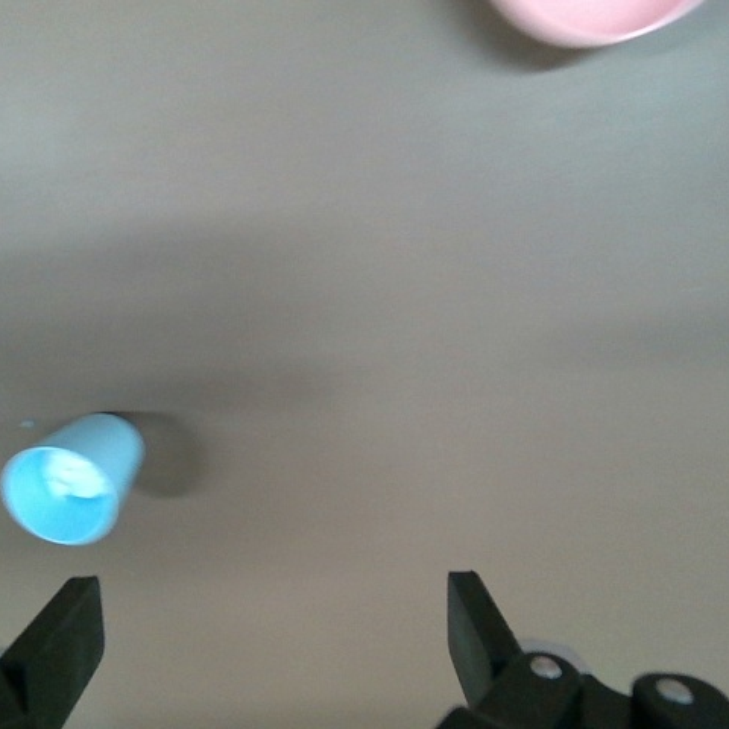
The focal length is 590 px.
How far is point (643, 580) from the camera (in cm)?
46.9
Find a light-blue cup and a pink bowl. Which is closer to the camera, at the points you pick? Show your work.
Light-blue cup: pixel (64, 486), depth ≈ 40.9 cm
Pink bowl: pixel (577, 23), depth ≈ 33.1 cm
Compare the depths: 33.1 < 40.9
Closer to the camera: pink bowl
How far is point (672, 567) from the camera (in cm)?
46.3
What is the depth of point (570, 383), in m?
0.421
